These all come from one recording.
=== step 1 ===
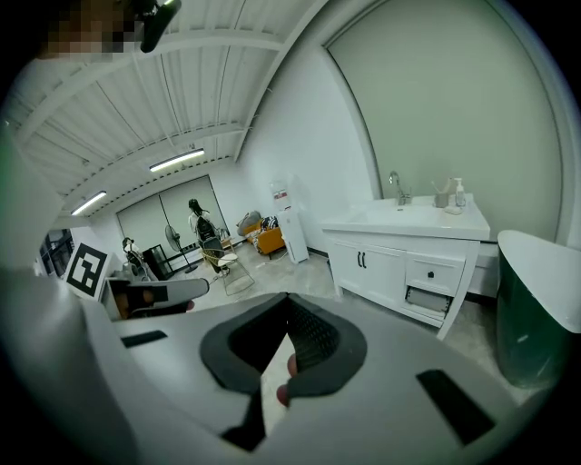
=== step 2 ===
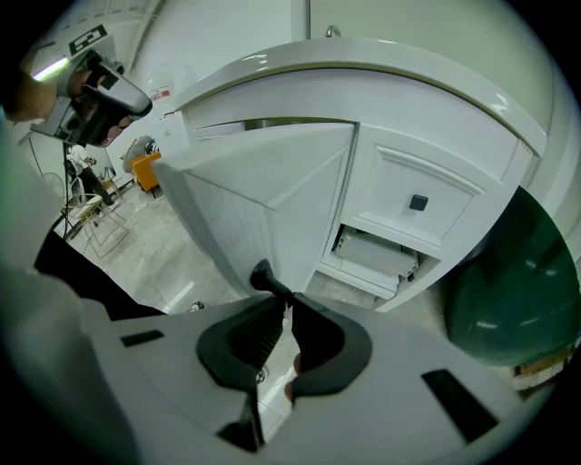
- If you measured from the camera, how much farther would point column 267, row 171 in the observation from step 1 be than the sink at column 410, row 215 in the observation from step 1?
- 183 cm
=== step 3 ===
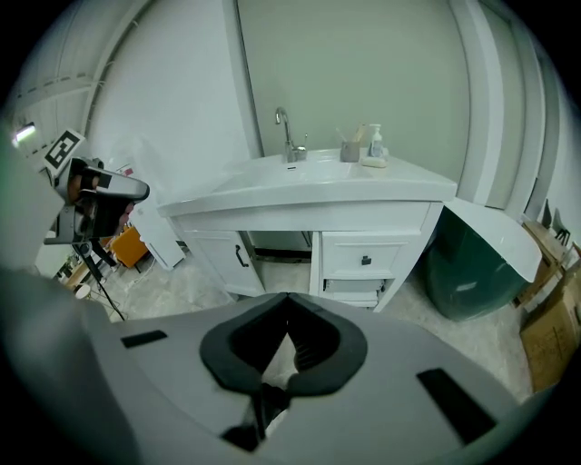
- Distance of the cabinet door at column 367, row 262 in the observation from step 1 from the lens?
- 83 cm
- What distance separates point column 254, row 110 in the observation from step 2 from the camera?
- 25 cm
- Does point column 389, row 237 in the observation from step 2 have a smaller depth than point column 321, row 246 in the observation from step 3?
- Yep
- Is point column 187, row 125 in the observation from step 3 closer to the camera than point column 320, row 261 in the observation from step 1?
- Yep
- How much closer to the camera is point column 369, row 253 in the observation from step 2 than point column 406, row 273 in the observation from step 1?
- 23 cm
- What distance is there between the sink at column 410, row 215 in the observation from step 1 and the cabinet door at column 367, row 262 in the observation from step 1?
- 44 cm
